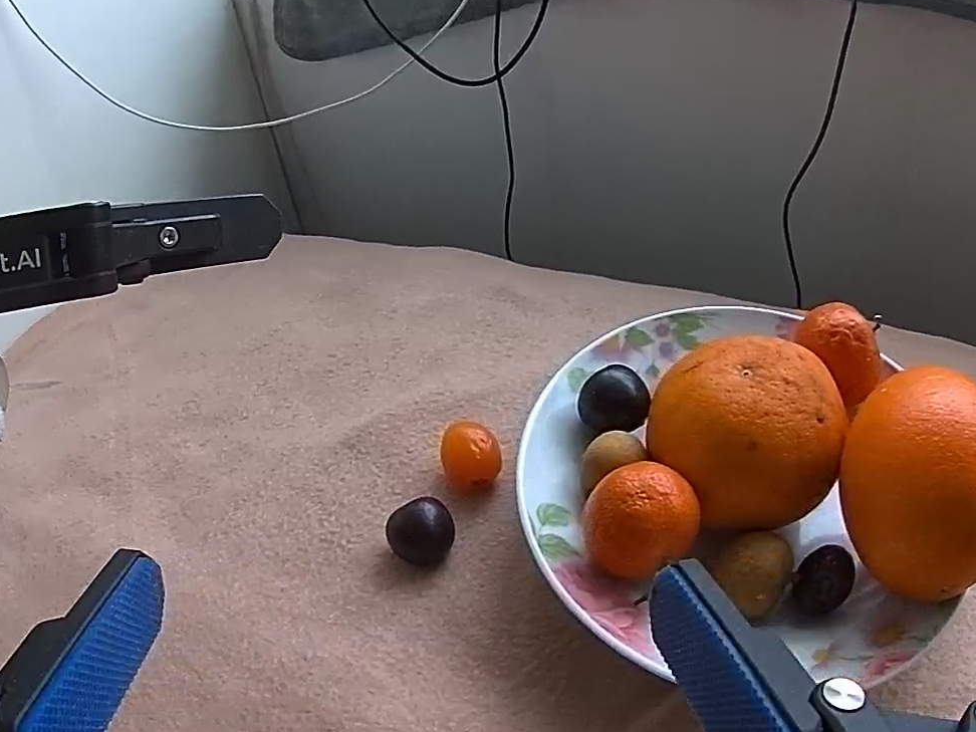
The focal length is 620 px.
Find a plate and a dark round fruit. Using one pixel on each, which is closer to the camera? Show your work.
Plate: pixel (875, 635), depth ≈ 13.6 cm
Dark round fruit: pixel (423, 526), depth ≈ 21.8 cm
Compare the depths: 13.6 < 21.8
Closer to the camera: plate
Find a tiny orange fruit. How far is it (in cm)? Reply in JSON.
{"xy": [640, 517], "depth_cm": 16.4}
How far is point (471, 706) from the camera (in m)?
0.18
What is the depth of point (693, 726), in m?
0.15
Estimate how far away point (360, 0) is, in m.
0.44
